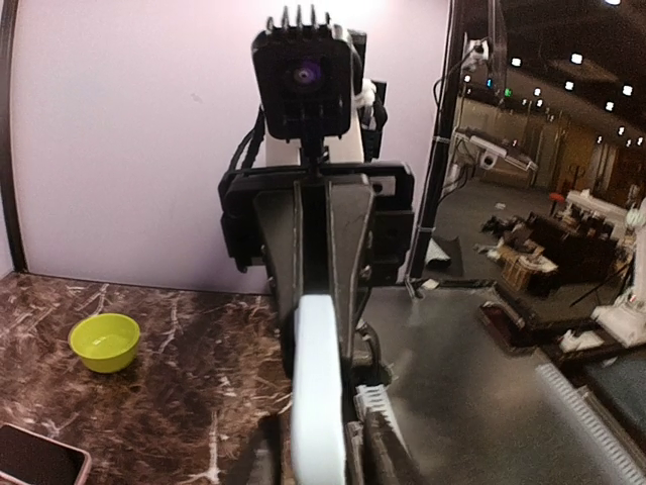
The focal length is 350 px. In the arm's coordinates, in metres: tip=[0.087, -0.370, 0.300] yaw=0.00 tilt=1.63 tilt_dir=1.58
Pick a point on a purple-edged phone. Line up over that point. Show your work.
Purple-edged phone: pixel (52, 467)
Spot straight below the gripper: (323, 427)
Gap right in the image ~ -0.275 m
Gap up in the image ~ 0.082 m (measured in the arm's xy plane; from this camera angle, the point appears below the landing spot)
Image right, in the arm's axes = (cos(yaw), sin(yaw)) = (cos(0.00), sin(0.00)) = (1.000, 0.000)
Image up, in the arm's axes = (-sin(yaw), cos(yaw)) = (0.000, 1.000)
Move = gap right * image right + gap up * image up = -0.275 * (1.000, 0.000) + 0.082 * (0.000, 1.000) = (-0.275, 0.082) m
Goal = tip + move = (0.087, -0.370) + (-0.275, 0.082) = (-0.188, -0.288) m
Length of the move = sqrt((-0.275)**2 + 0.082**2) = 0.287 m
Lined up before the move (within 0.02 m)? 0.287 >= 0.02, so no
